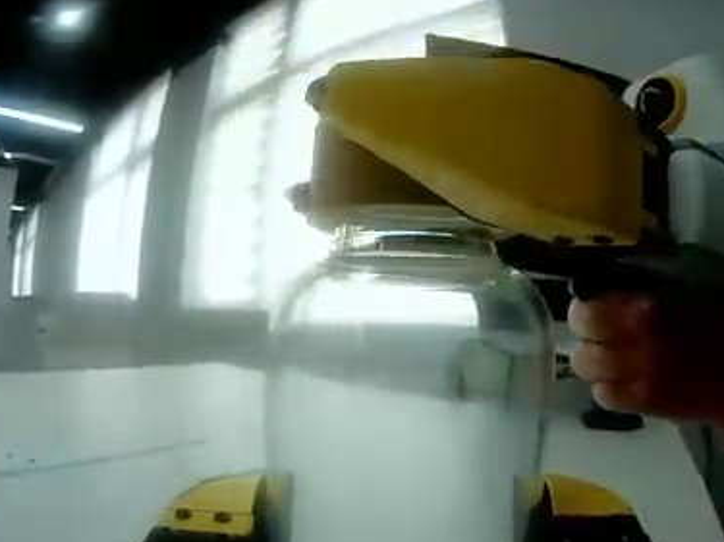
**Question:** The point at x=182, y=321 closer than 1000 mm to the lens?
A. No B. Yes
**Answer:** A

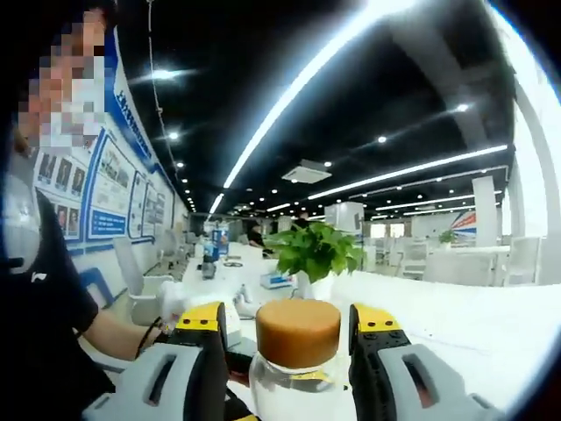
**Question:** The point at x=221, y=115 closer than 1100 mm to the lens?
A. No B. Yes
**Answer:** A

